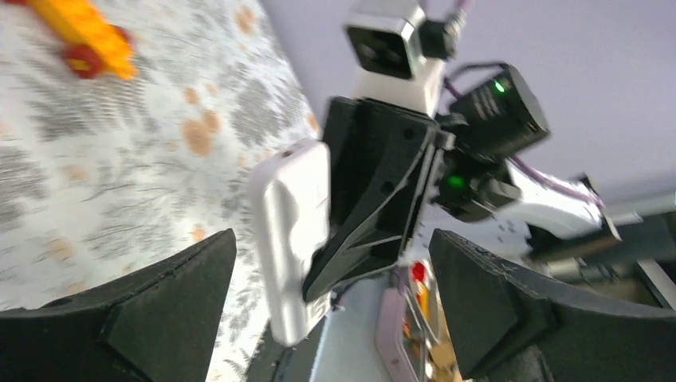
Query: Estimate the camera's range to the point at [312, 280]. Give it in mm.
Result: 183
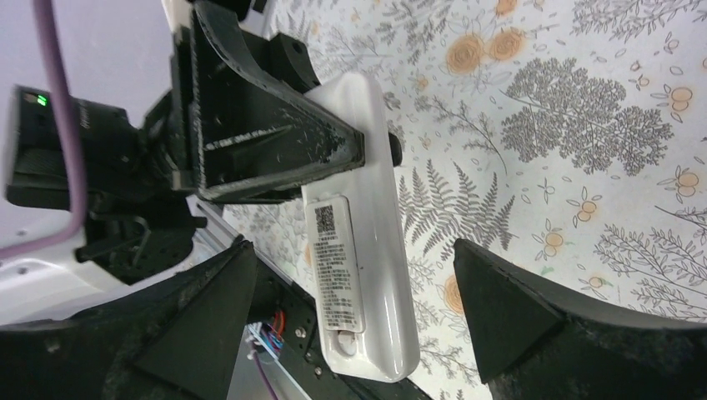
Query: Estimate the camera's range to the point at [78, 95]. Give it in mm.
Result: 540
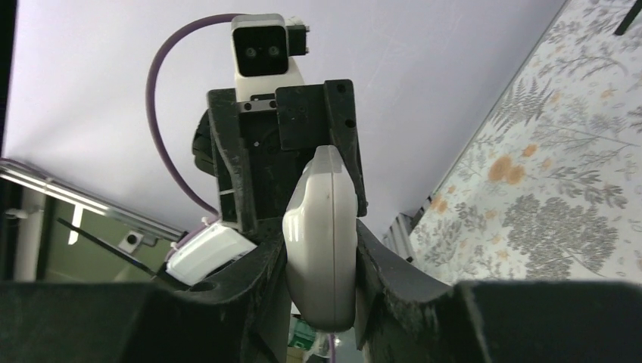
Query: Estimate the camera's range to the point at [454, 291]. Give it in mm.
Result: 35
